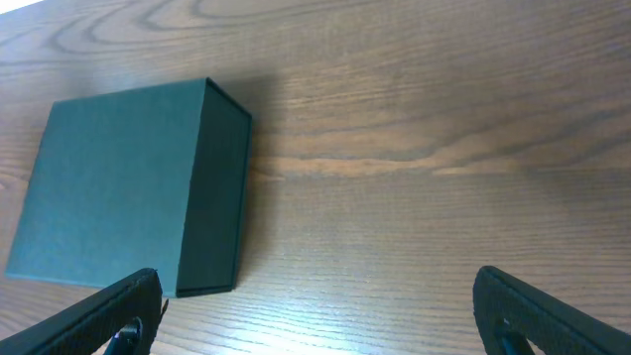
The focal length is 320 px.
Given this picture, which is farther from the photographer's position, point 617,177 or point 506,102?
point 506,102

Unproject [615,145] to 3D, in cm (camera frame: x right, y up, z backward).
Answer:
(22.4, 2.4, -24.0)

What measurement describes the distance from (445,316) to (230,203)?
0.208 meters

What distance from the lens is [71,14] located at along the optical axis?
52.3 cm

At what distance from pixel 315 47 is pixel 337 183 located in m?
0.157

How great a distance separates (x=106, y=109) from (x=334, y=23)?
25.0cm

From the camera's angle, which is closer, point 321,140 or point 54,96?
point 321,140

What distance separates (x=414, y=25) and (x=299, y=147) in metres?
0.167

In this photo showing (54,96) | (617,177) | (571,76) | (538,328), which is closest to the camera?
(538,328)

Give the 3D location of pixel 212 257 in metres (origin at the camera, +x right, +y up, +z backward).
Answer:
(-0.090, -0.070, -0.280)

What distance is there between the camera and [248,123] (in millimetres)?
344

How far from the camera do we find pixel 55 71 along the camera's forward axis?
19.60 inches

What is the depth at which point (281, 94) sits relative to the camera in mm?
349

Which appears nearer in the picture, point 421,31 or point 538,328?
point 538,328

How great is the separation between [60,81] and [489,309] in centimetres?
62.2

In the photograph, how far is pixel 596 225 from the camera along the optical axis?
232 millimetres

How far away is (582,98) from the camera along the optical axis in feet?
0.835

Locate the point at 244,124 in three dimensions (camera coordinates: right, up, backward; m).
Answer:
(-0.075, 0.056, -0.338)

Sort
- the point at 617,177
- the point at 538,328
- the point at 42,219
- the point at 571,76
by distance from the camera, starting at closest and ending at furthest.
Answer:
the point at 538,328, the point at 617,177, the point at 571,76, the point at 42,219

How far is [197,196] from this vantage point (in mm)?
264

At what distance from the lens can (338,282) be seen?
28.0cm

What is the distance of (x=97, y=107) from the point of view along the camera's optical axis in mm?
313

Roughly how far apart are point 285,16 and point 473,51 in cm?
21.1
